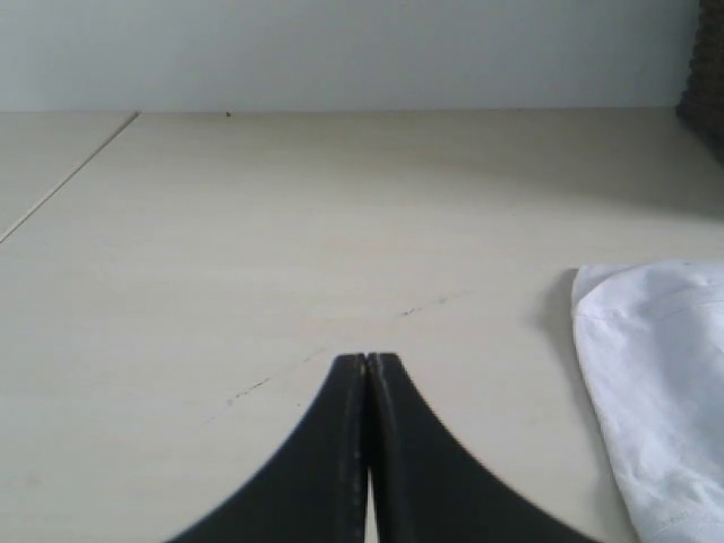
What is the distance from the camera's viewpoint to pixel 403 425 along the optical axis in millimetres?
85

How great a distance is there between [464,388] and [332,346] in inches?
3.41

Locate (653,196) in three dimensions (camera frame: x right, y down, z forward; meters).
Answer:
(0.253, -0.043, 0.484)

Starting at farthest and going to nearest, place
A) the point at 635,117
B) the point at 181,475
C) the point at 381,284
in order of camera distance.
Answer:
the point at 635,117, the point at 381,284, the point at 181,475

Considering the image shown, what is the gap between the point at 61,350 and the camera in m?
0.366

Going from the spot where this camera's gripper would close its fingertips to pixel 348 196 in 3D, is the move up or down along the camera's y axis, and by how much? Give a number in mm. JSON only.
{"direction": "up", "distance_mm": 78}

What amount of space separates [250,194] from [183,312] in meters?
0.163

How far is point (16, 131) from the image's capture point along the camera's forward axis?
66.4cm

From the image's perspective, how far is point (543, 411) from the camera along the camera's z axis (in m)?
0.309

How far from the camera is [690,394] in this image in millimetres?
314

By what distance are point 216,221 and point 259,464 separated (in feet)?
0.809

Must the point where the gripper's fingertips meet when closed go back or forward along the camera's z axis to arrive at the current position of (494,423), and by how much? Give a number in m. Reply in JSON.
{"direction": "forward", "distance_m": 0.184}

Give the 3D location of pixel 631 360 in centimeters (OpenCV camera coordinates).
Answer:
(16.3, 6.8, 33.6)

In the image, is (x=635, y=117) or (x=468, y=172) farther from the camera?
(x=635, y=117)

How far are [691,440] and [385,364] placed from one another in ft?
0.846

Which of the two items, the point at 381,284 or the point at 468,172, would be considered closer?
the point at 381,284

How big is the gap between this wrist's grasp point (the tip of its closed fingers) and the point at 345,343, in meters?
0.241

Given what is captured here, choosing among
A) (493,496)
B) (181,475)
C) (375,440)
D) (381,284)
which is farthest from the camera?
(381,284)

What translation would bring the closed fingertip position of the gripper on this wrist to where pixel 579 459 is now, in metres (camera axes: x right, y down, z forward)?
(0.109, 0.076, 0.165)

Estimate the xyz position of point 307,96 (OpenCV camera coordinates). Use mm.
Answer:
(-63, -179, 667)

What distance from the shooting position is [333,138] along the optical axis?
0.610 metres

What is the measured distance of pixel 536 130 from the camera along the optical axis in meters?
0.602

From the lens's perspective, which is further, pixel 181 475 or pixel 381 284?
pixel 381 284

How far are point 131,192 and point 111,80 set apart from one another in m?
0.226

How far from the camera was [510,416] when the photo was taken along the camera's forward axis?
30.7 centimetres

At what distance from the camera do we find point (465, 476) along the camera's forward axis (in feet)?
0.235

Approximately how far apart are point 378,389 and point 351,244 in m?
0.351
